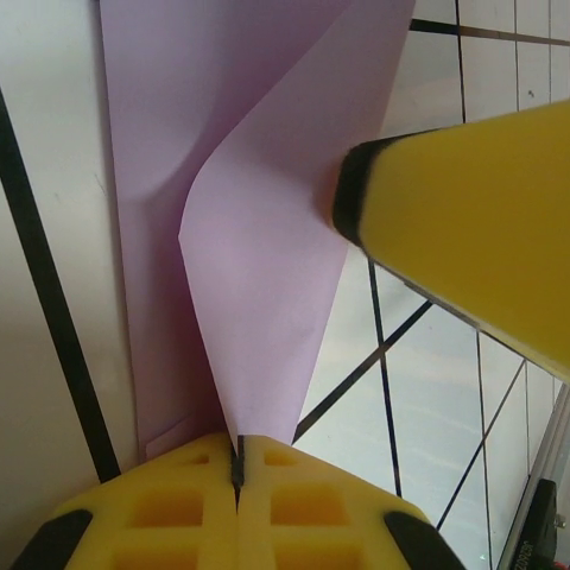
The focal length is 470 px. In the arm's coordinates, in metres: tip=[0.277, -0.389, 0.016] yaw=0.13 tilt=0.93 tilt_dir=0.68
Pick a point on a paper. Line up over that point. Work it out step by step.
Paper: pixel (257, 238)
Spot straight below the gripper: (213, 450)
Offset right in the image ≈ 0.008 m
Offset up in the image ≈ 0.044 m
Image right, in the arm's axes = (cos(yaw), sin(yaw)) = (cos(0.13), sin(0.13)) = (0.992, 0.130)
Image up, in the arm's axes = (-sin(yaw), cos(yaw)) = (-0.130, 0.992)
Move = offset right × image right + offset up × image up = 0.008 × (0.992, 0.130) + 0.044 × (-0.130, 0.992) = (0.002, 0.045) m
New position = tip + move = (0.277, -0.389) + (0.002, 0.045) = (0.279, -0.344) m
Length of the move = √(0.002² + 0.045²) = 0.045 m
Lined up already (within 0.02 m)? 0.045 ≥ 0.02, so no
